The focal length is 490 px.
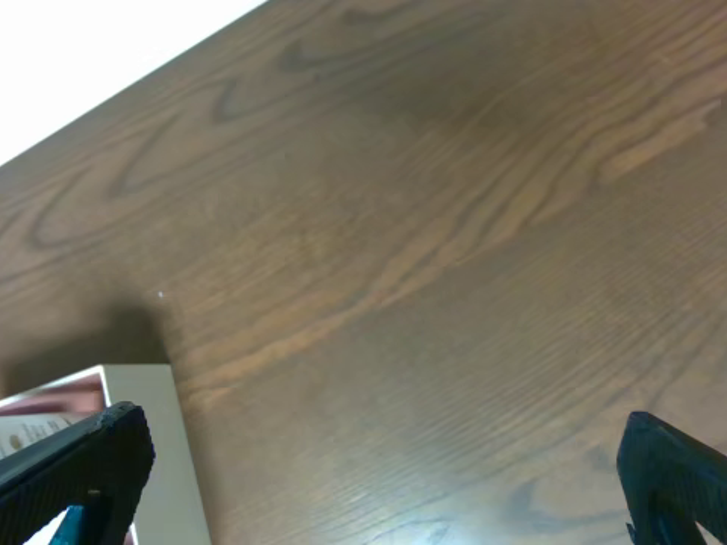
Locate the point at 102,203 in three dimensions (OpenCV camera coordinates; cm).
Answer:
(-27.4, -7.2, 52.1)

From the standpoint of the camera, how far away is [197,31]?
51.9cm

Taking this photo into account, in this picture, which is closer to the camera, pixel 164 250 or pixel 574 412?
pixel 574 412

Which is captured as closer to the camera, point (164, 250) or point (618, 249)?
point (618, 249)

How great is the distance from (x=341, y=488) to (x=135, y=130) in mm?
418

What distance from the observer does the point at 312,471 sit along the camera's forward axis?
425 millimetres

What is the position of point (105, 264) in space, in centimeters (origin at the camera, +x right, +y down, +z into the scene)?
(-26.3, -0.9, 50.6)

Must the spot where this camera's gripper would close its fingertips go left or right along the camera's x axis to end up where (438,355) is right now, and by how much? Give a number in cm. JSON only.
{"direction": "right", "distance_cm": 6.2}

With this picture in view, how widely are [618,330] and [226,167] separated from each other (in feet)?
1.284

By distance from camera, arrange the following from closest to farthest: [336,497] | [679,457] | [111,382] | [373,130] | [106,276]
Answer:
[679,457] → [111,382] → [336,497] → [373,130] → [106,276]

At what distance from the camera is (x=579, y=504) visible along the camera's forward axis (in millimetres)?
377

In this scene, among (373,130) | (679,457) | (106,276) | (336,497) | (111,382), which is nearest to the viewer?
(679,457)

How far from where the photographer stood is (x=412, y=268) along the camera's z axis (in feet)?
1.435

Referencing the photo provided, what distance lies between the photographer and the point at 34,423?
362mm

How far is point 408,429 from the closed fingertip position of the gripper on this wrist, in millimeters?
336

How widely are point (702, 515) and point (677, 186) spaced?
409 millimetres

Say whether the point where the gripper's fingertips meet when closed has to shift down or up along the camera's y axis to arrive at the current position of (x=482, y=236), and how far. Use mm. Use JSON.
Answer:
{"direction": "up", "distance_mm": 66}

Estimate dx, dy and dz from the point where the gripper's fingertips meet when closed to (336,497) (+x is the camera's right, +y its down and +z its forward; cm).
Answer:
(-2.4, 15.6, 32.2)

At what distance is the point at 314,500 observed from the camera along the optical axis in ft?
1.378

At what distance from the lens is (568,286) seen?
406mm

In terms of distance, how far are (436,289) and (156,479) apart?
0.274 meters

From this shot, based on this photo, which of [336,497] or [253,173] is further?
[253,173]

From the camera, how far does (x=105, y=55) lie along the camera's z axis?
19.53 inches

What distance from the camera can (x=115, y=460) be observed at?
0.088 meters

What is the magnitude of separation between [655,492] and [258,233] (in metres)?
0.428

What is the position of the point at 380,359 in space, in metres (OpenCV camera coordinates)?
(0.016, 0.076, 0.429)

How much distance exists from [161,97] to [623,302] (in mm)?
497
